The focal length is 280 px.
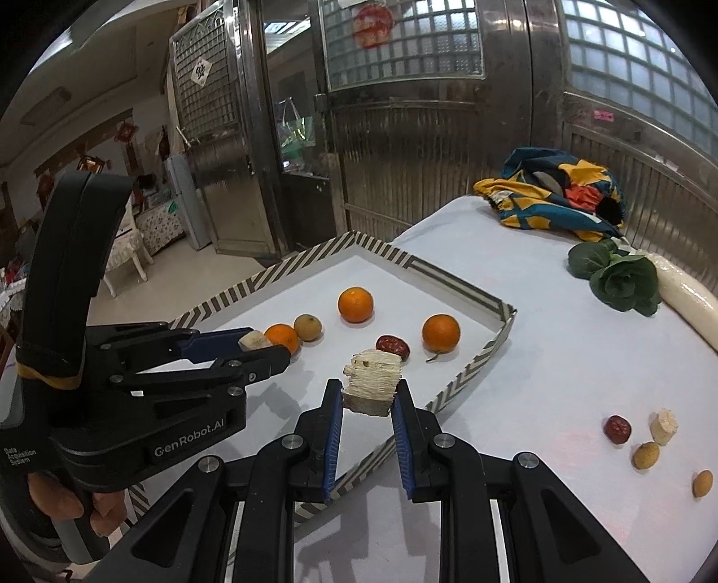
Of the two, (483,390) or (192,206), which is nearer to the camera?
(483,390)

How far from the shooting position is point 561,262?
0.33 m

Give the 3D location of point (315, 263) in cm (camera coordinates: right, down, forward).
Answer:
(-5.5, -6.7, 32.8)

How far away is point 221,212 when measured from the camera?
6.501 ft

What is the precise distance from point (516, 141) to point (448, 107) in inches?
8.21

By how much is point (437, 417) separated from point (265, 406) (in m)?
0.13

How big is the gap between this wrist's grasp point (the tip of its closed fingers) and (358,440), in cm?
7.0

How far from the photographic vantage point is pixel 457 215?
0.46m

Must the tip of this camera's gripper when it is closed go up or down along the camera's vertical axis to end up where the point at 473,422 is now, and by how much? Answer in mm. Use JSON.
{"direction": "down", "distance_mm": 39}

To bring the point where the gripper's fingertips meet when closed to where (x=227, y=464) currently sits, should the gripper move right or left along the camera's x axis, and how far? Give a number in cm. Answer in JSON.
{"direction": "left", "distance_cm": 4.2}

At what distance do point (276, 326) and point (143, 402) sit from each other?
16.1 cm

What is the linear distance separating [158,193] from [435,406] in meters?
5.12

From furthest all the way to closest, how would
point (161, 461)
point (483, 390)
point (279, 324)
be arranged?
1. point (279, 324)
2. point (483, 390)
3. point (161, 461)

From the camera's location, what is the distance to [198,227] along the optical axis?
2303 millimetres

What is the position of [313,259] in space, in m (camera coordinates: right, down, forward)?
(-0.058, -0.071, 0.322)

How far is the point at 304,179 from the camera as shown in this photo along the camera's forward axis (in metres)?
1.47

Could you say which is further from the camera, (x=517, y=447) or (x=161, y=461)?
(x=517, y=447)

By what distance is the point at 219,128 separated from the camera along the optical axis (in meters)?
1.39

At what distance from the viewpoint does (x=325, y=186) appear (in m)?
1.35

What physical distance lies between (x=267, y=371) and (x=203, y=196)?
2.50 meters

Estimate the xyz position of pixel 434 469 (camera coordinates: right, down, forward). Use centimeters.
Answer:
(2.1, 4.4, 7.0)

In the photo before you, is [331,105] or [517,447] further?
[331,105]

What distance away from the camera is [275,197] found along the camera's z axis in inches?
68.52

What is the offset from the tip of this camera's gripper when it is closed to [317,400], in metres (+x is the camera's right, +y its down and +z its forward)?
(-0.036, 0.027, 0.078)

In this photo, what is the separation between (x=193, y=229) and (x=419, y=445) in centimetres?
292.3

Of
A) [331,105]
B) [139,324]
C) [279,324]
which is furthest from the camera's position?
[331,105]

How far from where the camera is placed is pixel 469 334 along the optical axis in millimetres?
241
